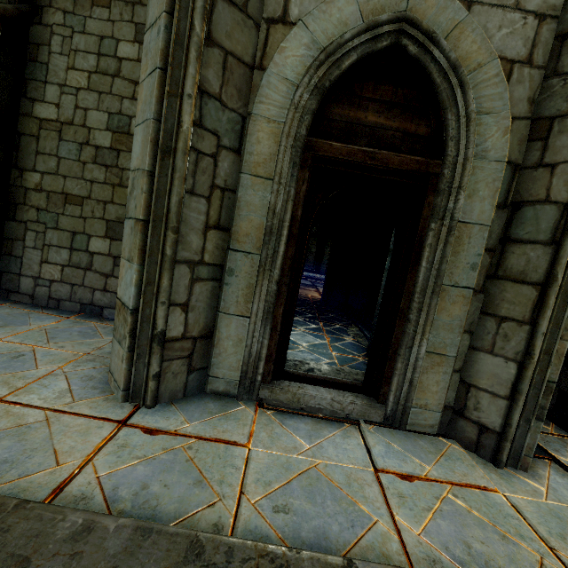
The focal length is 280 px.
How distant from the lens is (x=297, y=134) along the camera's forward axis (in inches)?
110

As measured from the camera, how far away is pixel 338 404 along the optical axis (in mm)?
3131

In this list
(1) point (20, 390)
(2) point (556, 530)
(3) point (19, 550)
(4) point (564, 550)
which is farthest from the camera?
(1) point (20, 390)

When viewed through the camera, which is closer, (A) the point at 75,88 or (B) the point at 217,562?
(B) the point at 217,562

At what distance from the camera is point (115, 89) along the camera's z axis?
4746 millimetres

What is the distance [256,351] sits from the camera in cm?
308

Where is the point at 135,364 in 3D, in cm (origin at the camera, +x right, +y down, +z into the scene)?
(-139, 75, 265)

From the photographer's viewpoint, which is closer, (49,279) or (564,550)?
(564,550)

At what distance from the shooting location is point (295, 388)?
315 cm

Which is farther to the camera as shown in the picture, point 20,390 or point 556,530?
point 20,390

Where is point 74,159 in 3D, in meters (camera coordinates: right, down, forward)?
(-3.54, -2.11, 4.81)

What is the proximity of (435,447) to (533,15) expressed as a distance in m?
4.22

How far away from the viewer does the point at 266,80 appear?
271 centimetres

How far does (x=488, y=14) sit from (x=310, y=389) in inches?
159

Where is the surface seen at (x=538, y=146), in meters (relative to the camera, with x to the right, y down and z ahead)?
(2.41, -1.30, 2.69)

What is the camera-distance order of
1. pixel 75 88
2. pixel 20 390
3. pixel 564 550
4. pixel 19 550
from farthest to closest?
pixel 75 88 → pixel 20 390 → pixel 564 550 → pixel 19 550

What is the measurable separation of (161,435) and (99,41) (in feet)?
20.1

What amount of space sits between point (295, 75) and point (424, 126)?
1.37 m

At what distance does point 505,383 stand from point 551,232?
1495 millimetres

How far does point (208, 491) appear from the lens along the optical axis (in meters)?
1.96

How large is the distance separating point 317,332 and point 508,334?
3.93 m

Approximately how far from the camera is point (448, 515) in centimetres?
212

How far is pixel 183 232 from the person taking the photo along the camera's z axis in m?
2.59
